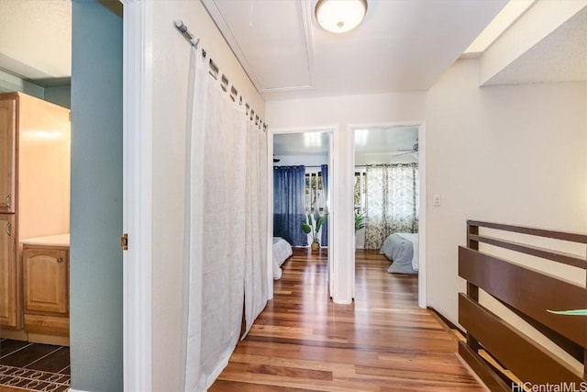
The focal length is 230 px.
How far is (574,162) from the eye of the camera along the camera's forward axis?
223 centimetres

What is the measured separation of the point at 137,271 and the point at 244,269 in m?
1.04

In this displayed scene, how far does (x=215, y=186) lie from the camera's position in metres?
1.44

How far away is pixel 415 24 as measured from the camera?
1.56 metres

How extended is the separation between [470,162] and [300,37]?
2.14 metres

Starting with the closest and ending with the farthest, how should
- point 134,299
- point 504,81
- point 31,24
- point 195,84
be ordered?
point 134,299 < point 195,84 < point 31,24 < point 504,81

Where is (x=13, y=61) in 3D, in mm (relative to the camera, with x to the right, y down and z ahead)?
(-2477, -1184, 2008)

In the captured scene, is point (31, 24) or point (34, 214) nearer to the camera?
point (31, 24)

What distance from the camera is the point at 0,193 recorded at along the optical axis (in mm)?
1828

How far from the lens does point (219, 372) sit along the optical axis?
1532 millimetres

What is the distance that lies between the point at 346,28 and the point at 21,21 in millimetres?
2266

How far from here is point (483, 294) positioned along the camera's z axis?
235 centimetres

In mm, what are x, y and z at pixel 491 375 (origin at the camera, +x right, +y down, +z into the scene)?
(1234, 1116, 1418)

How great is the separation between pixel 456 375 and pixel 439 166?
1867 mm

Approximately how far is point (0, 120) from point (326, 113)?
291 cm

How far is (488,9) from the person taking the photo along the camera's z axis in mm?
1419

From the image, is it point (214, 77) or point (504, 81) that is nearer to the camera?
point (214, 77)

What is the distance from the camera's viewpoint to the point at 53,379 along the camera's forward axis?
148cm

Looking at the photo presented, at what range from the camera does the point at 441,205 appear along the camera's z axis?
247cm

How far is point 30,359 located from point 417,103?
13.5 ft

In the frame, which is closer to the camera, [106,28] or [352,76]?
[106,28]

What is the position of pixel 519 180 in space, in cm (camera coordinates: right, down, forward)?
(231, -16, 232)

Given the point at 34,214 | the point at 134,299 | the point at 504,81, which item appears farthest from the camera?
the point at 504,81
